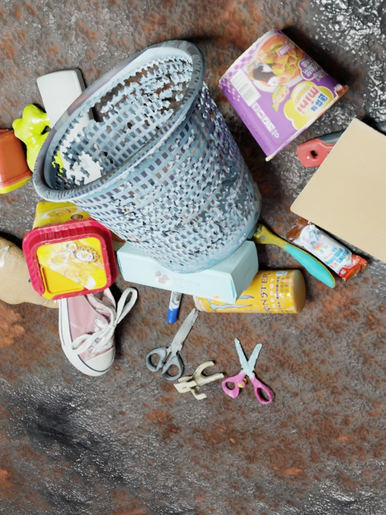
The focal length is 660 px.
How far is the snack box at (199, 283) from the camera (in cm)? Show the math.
Opposite edges: (119, 270), (258, 268)
True size ≈ 18.2 cm
Apparent size = √((258 - 119)² + (270 - 268)²) = 139 px
Distance from the camera = focal length × true size / apparent size = 660 × 18.2 / 139 = 86.4 cm
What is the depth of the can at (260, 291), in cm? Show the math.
Opposite edges: (192, 296), (305, 296)
True size ≈ 15.3 cm
Apparent size = 305 - 192 = 113 px
Distance from the camera = focal length × true size / apparent size = 660 × 15.3 / 113 = 89.4 cm
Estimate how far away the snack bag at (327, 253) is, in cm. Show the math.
Opposite edges: (293, 226), (358, 272)
True size ≈ 10.0 cm
Apparent size = √((358 - 293)² + (272 - 226)²) = 80 px
Distance from the camera = focal length × true size / apparent size = 660 × 10.0 / 80 = 82.5 cm
